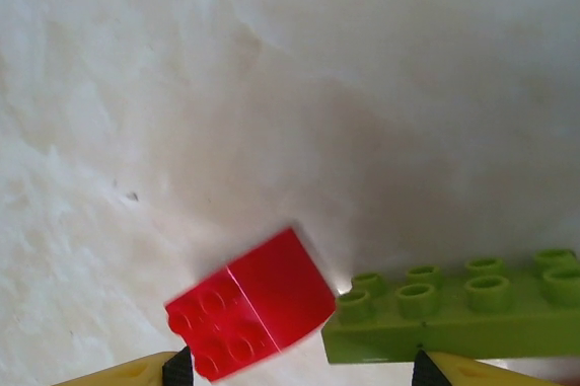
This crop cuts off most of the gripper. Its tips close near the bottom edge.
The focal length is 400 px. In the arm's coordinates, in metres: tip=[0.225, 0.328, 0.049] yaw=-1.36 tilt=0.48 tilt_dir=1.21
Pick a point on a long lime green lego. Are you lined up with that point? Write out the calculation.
Long lime green lego: at (549, 307)
Where the gripper would land: (320, 347)
Gap right in the picture ≈ 0.051 m
Gap up in the picture ≈ 0.018 m
Picture right, in the arm's axes = (cos(yaw), sin(yaw)) = (cos(-1.36), sin(-1.36)) = (0.209, -0.978)
Picture up, in the arm's axes = (-sin(yaw), cos(yaw)) = (0.978, 0.209)
Move = gap right × picture right + gap up × picture up = 0.051 × (0.209, -0.978) + 0.018 × (0.978, 0.209) = (0.028, -0.046) m
Target = tip + move = (0.225, 0.328) + (0.028, -0.046) = (0.253, 0.282) m
Length of the move = √(0.028² + (-0.046)²) = 0.054 m
Lined up (within 0.02 m)? 0.054 ≥ 0.02, so no
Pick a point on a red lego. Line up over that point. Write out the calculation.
Red lego: at (270, 298)
Where the gripper would land: (320, 347)
Gap right in the picture ≈ -0.021 m
Gap up in the picture ≈ 0.007 m
Picture right, in the arm's axes = (cos(yaw), sin(yaw)) = (cos(-1.36), sin(-1.36)) = (0.209, -0.978)
Picture up, in the arm's axes = (-sin(yaw), cos(yaw)) = (0.978, 0.209)
Move = gap right × picture right + gap up × picture up = -0.021 × (0.209, -0.978) + 0.007 × (0.978, 0.209) = (0.002, 0.022) m
Target = tip + move = (0.225, 0.328) + (0.002, 0.022) = (0.227, 0.350) m
Length of the move = √(0.002² + 0.022²) = 0.022 m
Already lined up (within 0.02 m)? 0.022 ≥ 0.02, so no
